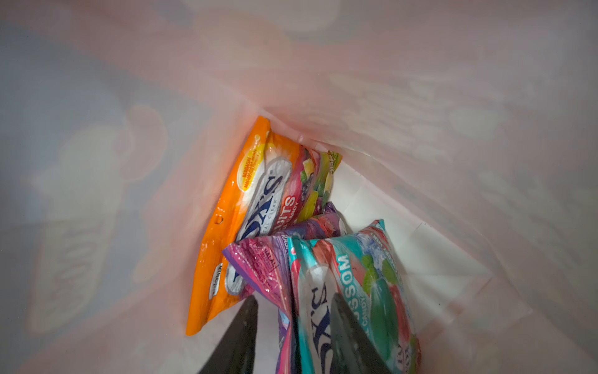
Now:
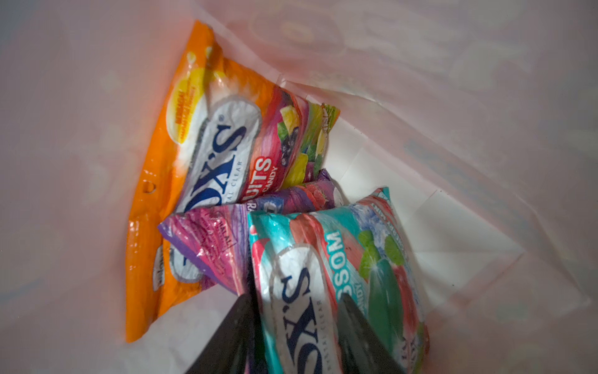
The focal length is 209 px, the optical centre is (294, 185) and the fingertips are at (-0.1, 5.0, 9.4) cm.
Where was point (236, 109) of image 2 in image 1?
[279, 165]
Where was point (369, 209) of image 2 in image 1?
[369, 237]
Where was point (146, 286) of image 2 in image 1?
[204, 294]
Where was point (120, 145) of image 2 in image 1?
[209, 192]
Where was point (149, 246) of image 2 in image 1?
[211, 264]
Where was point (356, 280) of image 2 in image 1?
[361, 294]
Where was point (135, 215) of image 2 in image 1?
[206, 240]
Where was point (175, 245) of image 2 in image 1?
[233, 266]
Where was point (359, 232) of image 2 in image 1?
[362, 256]
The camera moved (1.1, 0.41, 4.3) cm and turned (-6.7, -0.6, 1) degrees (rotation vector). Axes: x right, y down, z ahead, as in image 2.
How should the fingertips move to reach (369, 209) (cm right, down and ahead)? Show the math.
Same point in image 1: (369, 237)
Lens distortion: small
Without the rotation = (369, 237) rotated by (6.7, 0.6, -1) degrees = (371, 211)
Shift in x = 371 − 369 = 2 px, too small to triangulate
Depth by eye ≈ 13.3 cm
Right of the camera = (x − centre x) × depth ÷ focal length = (369 − 294) × 13.3 ÷ 209 = 4.8 cm
Down from the camera = (y − centre y) × depth ÷ focal length = (209 − 185) × 13.3 ÷ 209 = 1.5 cm
From the fingertips = (right, down, depth) − fingertips = (4.8, 1.5, 13.3) − (-0.1, 5.0, 9.4) = (4.9, -3.5, 3.9) cm
Between the fingers? no
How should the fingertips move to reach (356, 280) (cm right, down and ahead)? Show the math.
Same point in image 1: (361, 294)
Lens distortion: small, but non-square pixels can throw off triangulation
Depth by eye ≈ 10.0 cm
Right of the camera ≈ 3.0 cm
Down from the camera ≈ 4.2 cm
From the fingertips = (right, down, depth) − fingertips = (3.0, 4.2, 10.0) − (-0.1, 5.0, 9.4) = (3.1, -0.8, 0.6) cm
Between the fingers? maybe
